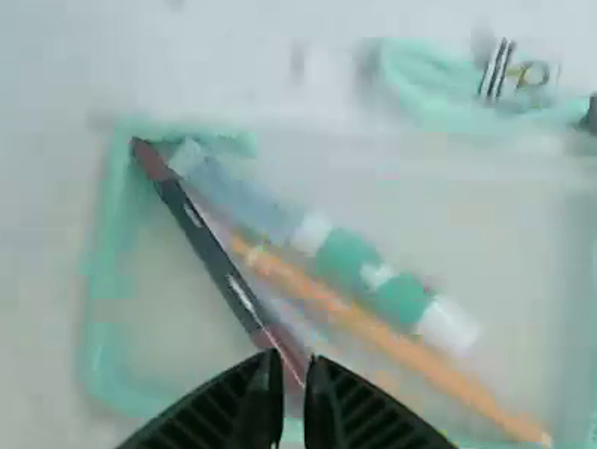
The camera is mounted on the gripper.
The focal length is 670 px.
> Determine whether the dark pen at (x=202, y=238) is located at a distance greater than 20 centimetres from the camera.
Yes.
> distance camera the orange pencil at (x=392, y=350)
27.7 centimetres.
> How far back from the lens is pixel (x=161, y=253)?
29.9 centimetres.
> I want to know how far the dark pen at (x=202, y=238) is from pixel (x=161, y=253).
2.1 centimetres.
